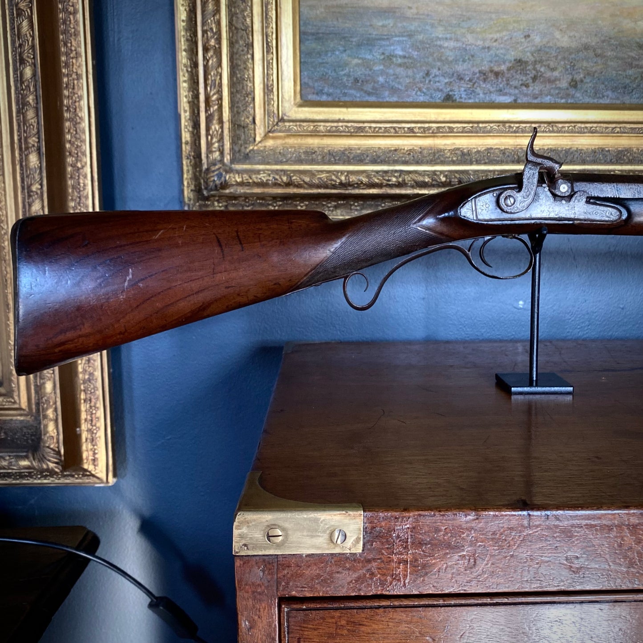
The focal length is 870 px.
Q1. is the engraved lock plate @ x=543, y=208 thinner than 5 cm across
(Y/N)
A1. Y

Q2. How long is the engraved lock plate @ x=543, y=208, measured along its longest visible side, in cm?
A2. 12.6

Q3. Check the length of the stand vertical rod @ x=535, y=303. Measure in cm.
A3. 12.9

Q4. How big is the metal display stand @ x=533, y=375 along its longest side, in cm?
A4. 13.4

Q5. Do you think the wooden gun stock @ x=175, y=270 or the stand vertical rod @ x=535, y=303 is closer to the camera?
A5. wooden gun stock

